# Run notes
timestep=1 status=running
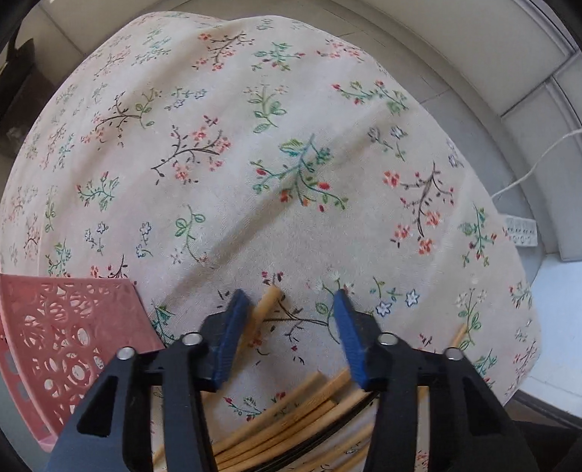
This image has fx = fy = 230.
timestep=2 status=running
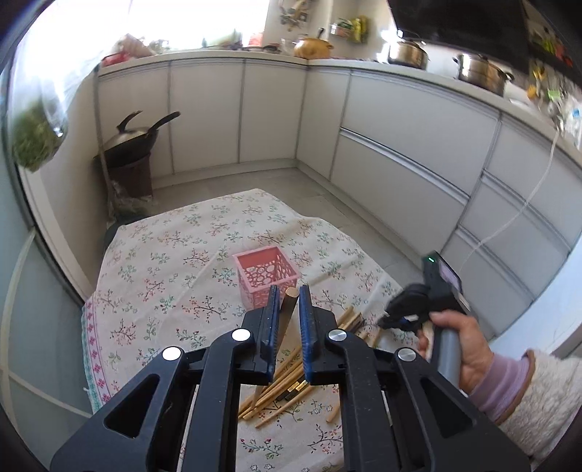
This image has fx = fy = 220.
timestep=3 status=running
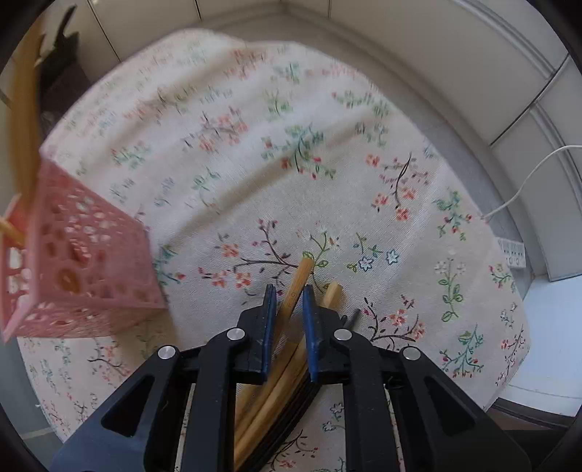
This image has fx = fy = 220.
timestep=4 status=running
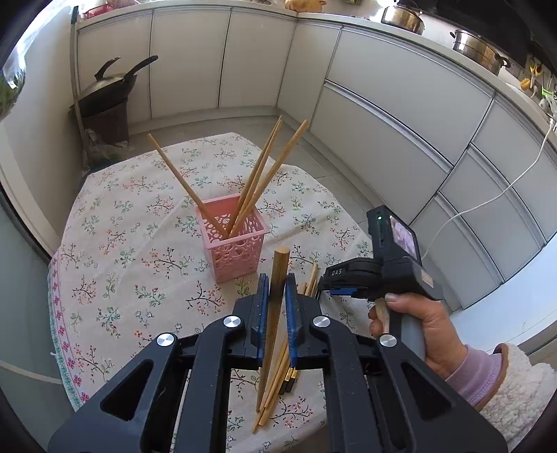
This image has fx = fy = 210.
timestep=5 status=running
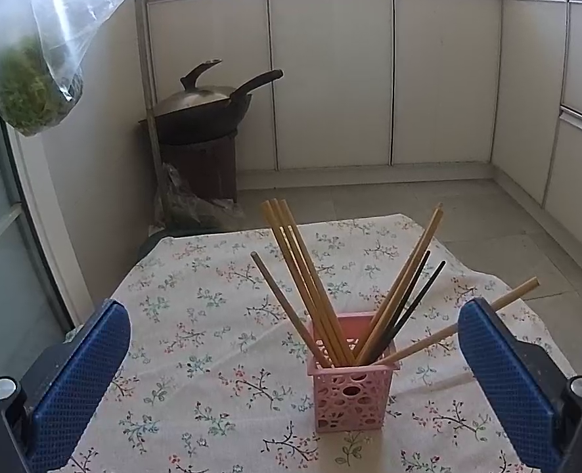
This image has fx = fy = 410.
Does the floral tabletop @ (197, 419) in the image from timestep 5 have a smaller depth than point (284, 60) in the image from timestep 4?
Yes
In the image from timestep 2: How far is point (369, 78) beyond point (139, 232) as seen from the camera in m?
0.303
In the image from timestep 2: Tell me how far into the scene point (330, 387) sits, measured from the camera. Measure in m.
0.272
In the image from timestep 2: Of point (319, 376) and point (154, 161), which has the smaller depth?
point (319, 376)
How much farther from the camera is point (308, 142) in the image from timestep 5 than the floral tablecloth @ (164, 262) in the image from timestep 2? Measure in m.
0.951
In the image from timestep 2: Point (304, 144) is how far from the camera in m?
1.365
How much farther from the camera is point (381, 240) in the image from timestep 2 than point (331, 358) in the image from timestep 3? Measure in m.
0.943
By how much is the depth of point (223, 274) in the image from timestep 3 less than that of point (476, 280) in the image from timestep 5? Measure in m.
0.426
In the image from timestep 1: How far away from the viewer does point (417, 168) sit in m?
0.127
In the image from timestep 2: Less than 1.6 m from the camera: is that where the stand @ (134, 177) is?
Yes
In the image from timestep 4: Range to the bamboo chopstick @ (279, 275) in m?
0.109
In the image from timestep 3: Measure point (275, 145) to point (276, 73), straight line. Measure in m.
0.102
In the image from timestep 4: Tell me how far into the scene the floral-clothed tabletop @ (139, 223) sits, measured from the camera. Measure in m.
0.333
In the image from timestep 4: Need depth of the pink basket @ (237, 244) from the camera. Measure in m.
0.255
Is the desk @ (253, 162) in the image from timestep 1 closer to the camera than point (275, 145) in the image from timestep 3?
Yes
